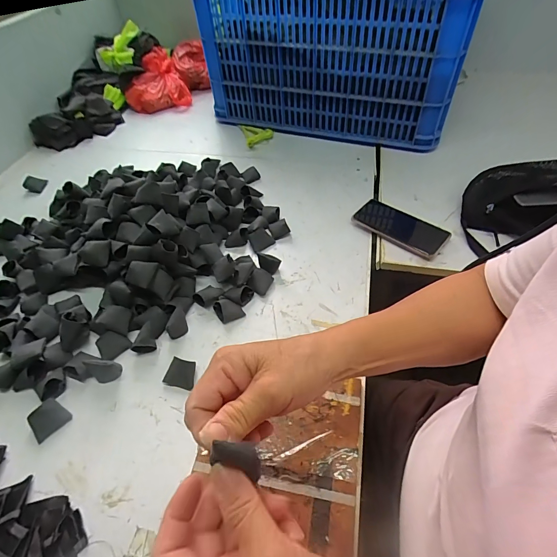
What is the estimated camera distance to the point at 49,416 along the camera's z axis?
43.1 cm

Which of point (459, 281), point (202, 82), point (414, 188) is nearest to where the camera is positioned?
point (459, 281)

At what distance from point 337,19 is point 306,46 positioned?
2.90 inches

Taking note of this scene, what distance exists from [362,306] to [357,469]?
0.751 feet

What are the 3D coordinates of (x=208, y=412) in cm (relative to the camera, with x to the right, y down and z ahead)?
(-4.5, 8.6, 22.1)

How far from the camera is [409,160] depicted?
0.784 meters

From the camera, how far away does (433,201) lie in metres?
0.686

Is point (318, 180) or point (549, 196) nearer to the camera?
point (549, 196)

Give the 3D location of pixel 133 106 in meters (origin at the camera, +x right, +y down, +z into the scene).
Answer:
(-0.412, -0.490, 0.983)

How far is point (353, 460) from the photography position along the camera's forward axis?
0.388 metres

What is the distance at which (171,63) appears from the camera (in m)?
1.007

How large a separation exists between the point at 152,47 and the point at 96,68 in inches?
7.28

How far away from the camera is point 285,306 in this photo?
0.538m

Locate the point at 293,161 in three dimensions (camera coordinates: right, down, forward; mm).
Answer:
(35, -280, 820)

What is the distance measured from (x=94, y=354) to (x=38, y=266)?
18.9cm

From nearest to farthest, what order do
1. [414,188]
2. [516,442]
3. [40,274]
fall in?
[516,442] → [40,274] → [414,188]

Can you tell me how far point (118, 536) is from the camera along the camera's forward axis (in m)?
0.360

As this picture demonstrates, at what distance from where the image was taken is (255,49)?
0.715 meters

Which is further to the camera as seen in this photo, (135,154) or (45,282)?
(135,154)

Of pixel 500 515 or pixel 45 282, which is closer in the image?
pixel 500 515

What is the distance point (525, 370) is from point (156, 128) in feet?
3.134

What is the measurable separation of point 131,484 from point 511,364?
40.0 centimetres

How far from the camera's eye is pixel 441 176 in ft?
2.521
